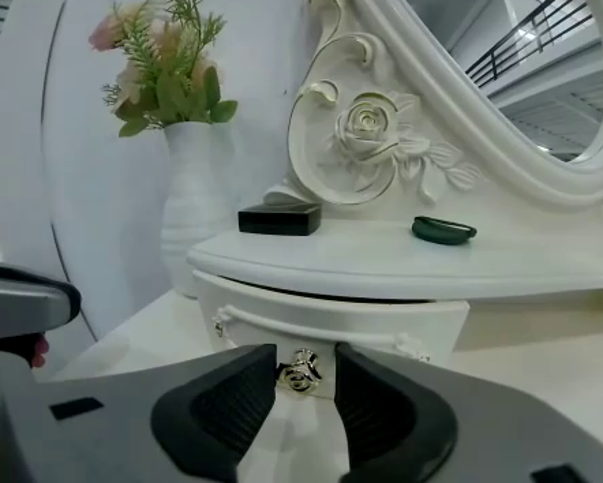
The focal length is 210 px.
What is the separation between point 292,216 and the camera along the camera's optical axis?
0.160m

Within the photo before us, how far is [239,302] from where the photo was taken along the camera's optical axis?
11.8cm

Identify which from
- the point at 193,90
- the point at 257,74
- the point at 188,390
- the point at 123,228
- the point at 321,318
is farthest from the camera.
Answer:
the point at 123,228

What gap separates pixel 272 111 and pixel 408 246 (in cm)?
23.3

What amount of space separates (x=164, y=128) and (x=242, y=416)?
10.20 inches

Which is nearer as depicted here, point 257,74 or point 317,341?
point 317,341

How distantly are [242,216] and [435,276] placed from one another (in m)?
0.147

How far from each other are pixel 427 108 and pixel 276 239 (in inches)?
7.65

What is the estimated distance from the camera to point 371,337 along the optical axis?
11.3 cm

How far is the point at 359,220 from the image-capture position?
21.4cm

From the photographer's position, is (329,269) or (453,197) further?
(453,197)

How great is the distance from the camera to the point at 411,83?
161 mm

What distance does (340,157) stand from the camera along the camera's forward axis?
0.662 ft

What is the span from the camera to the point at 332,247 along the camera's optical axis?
144 mm

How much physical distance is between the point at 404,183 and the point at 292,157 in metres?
0.119

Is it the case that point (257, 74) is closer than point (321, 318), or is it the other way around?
point (321, 318)

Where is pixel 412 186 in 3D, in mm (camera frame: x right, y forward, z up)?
(114, 194, 57)

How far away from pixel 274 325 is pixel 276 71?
0.965 ft

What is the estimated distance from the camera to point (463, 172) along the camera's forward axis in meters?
0.176

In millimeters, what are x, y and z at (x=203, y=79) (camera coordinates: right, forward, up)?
(-97, 165, 161)

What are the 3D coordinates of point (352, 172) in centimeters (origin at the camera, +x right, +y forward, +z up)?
(5.2, 20.3, 7.1)

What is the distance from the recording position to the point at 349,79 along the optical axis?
0.179m

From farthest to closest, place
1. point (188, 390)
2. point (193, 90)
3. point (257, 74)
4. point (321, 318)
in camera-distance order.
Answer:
point (257, 74) > point (193, 90) > point (321, 318) > point (188, 390)
